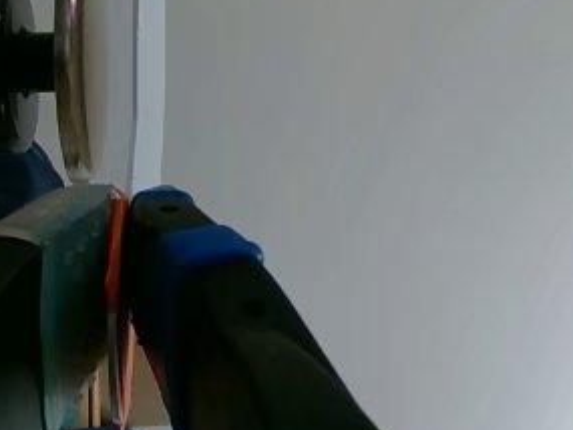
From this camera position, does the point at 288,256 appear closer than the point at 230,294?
No

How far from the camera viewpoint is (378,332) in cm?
107.9

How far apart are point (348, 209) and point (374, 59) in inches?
7.53

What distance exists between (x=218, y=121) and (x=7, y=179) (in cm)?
36.1

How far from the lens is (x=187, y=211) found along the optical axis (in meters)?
0.12

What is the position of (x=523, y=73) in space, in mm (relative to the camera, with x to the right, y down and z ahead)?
(264, -160, 912)

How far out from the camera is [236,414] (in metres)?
0.08

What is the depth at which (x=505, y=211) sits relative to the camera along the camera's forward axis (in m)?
1.00

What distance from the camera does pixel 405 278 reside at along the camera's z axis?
103.7 cm

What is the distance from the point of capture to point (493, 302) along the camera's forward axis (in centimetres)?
107.6

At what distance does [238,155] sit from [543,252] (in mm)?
421

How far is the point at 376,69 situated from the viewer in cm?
88.3

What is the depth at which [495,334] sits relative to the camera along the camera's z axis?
3.634 ft

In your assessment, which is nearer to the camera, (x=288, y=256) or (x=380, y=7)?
(x=380, y=7)

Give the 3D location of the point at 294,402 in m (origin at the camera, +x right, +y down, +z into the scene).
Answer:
(0.001, 0.018, 0.076)

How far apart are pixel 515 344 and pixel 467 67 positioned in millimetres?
423

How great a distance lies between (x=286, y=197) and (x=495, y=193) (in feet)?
0.84

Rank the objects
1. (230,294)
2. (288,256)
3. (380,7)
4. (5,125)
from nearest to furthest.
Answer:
(230,294), (5,125), (380,7), (288,256)

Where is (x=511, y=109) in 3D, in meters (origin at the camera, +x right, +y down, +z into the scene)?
(0.256, -0.122, 0.934)

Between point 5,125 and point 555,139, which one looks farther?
point 555,139

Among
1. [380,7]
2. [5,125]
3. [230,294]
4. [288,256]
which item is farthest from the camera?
[288,256]

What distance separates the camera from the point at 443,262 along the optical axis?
1.03 m

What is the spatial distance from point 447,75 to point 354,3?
0.456 ft
